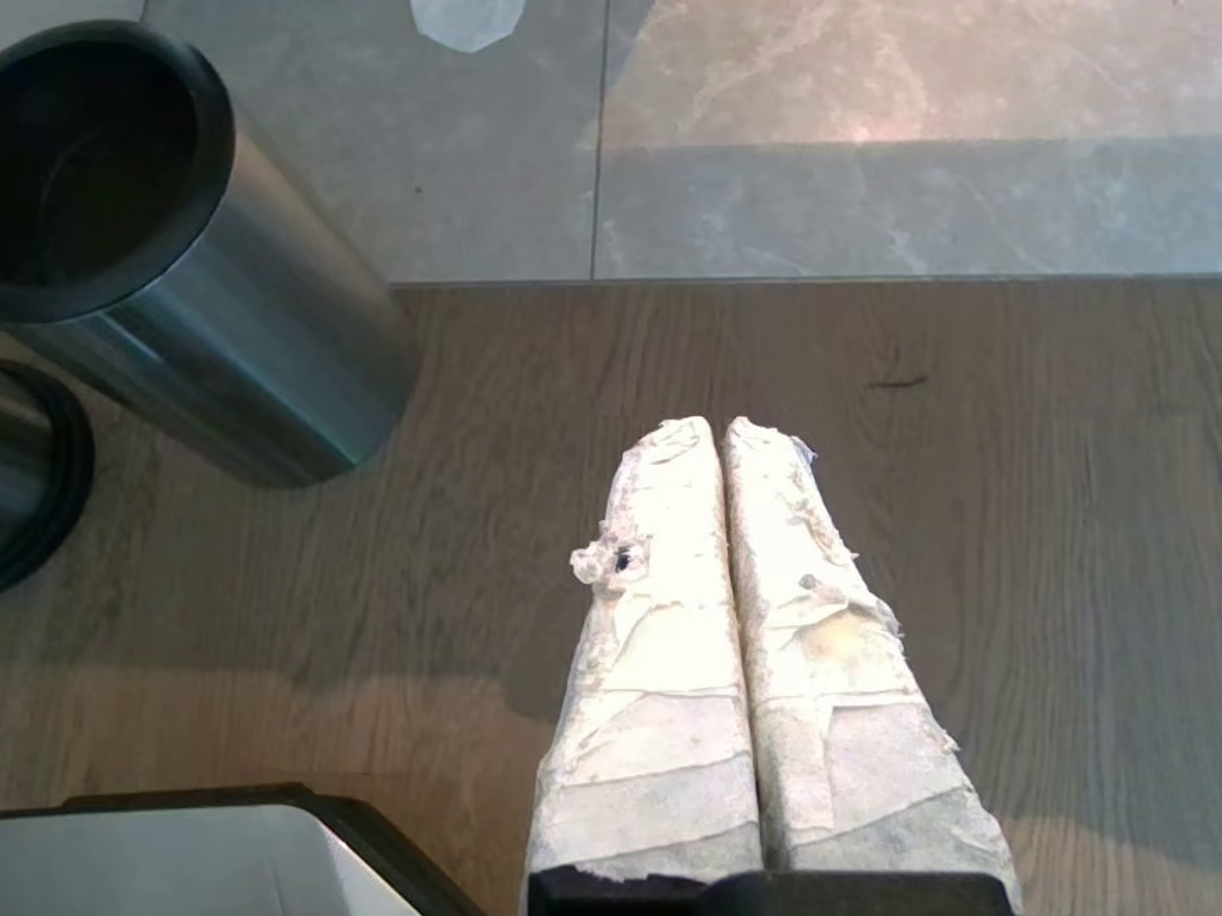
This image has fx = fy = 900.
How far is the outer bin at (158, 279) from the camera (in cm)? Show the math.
True span ~ 19.4 cm
Opposite edges: (93, 383), (253, 128)
Span in the image = sqrt((253 - 93)**2 + (383 - 128)**2) = 301 px
Distance from the camera = focal length * true span / span in the image = 900 * 19.4 / 301 = 58.0 cm
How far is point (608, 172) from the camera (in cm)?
87.2
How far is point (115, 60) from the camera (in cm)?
57.4
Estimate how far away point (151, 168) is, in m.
0.631
